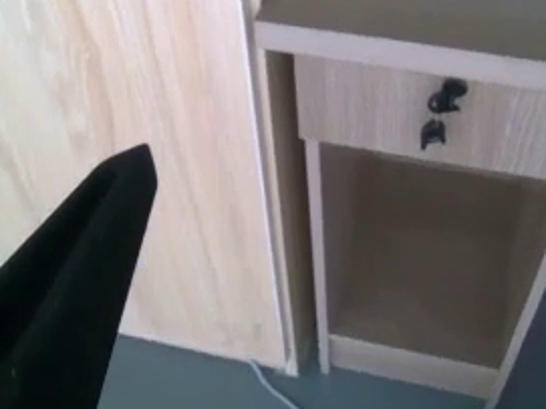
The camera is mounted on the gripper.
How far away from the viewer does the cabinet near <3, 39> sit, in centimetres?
65.7 centimetres
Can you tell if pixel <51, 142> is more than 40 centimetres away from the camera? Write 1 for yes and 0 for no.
1
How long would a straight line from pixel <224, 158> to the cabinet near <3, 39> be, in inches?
9.4 inches
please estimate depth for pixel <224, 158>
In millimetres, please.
701 millimetres
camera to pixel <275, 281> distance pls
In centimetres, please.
85.3 centimetres
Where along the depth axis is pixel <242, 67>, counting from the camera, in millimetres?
603 millimetres
